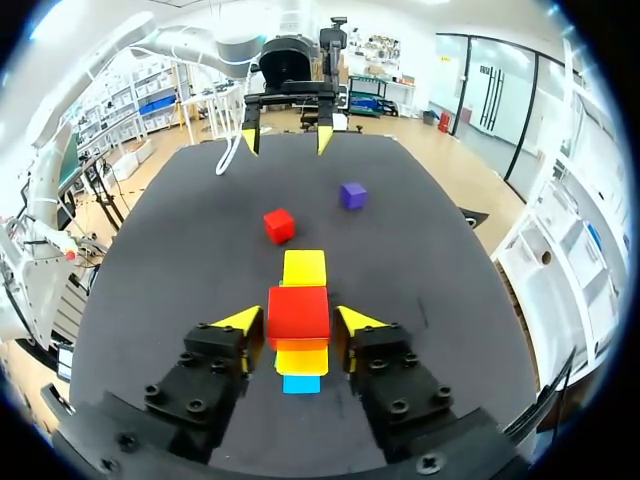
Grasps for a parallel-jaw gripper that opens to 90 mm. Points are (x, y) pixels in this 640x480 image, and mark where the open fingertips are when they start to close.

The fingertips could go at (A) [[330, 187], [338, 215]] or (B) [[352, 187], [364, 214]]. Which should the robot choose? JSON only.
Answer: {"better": "B", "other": "misses"}

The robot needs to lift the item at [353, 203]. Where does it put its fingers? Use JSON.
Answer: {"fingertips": [[333, 195], [370, 202]]}

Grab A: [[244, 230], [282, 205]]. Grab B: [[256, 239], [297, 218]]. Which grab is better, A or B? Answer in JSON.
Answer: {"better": "B", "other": "misses"}

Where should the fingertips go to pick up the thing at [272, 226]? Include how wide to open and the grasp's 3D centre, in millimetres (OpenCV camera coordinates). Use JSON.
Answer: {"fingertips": [[262, 238], [295, 222]], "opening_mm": 54, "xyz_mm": [-37, -3, 290]}

